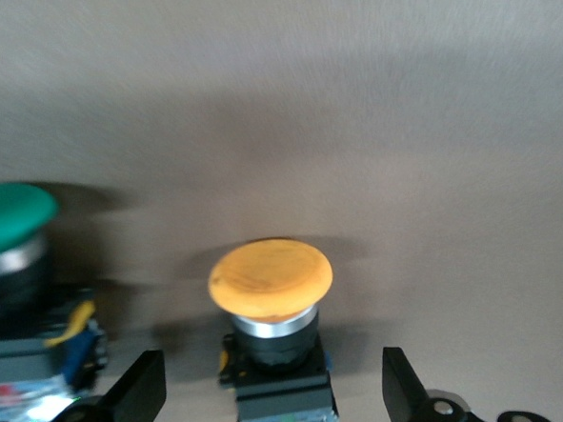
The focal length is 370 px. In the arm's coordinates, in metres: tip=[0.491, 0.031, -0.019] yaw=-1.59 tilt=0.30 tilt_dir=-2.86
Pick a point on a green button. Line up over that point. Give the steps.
Green button: at (22, 208)
Where the gripper would land: (276, 357)
Gap right in the picture: about -0.069 m
Gap up in the picture: about 0.085 m
Picture right, in the arm's axes = (cos(yaw), sin(yaw)) = (cos(-1.59), sin(-1.59)) = (-0.019, -1.000)
Picture up, in the arm's axes = (-sin(yaw), cos(yaw)) = (1.000, -0.019)
Move = gap right * picture right + gap up * picture up = -0.069 * (-0.019, -1.000) + 0.085 * (1.000, -0.019) = (0.086, 0.067) m
New position = tip + move = (0.491, 0.031) + (0.086, 0.067) = (0.577, 0.098) m
Distance to move = sqrt(0.086^2 + 0.067^2) = 0.109 m
Lined up before moving (within 0.02 m)? 0.109 >= 0.02, so no
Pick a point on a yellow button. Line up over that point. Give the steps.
Yellow button: at (270, 279)
Where the gripper would land: (276, 357)
Gap right in the picture: about 0.000 m
Gap up in the picture: about 0.060 m
Picture right, in the arm's axes = (cos(yaw), sin(yaw)) = (cos(-1.59), sin(-1.59)) = (-0.019, -1.000)
Picture up, in the arm's axes = (-sin(yaw), cos(yaw)) = (1.000, -0.019)
Move = gap right * picture right + gap up * picture up = 0.000 * (-0.019, -1.000) + 0.060 * (1.000, -0.019) = (0.060, -0.001) m
New position = tip + move = (0.491, 0.031) + (0.060, -0.001) = (0.551, 0.030) m
Distance to move = sqrt(0.060^2 + (-0.001)^2) = 0.060 m
Lined up before moving (within 0.02 m)? 0.060 >= 0.02, so no
